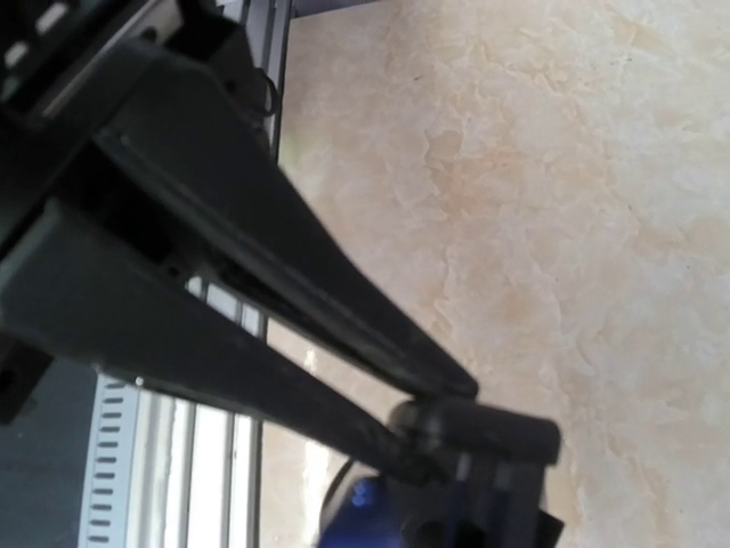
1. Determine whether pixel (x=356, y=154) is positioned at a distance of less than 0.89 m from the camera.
Yes.
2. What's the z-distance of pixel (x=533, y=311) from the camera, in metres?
It's about 0.352 m away.
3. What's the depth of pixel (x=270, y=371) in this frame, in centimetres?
Close to 8.1 cm.
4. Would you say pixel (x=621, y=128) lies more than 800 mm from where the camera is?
No.
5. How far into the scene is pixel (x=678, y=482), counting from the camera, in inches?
It's about 11.4 in away.
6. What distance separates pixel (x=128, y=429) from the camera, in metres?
0.381 m from the camera.
